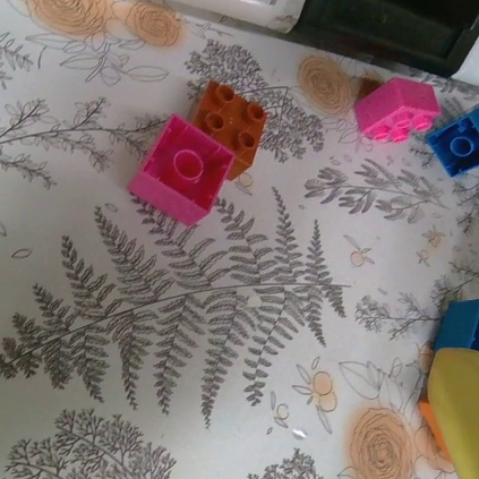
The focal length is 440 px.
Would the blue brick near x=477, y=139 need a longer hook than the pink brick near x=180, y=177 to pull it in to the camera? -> yes
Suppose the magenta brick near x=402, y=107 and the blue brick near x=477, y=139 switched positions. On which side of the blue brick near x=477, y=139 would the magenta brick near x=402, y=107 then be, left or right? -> right
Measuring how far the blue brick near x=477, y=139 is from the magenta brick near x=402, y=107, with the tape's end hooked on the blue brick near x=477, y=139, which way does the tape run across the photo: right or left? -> left
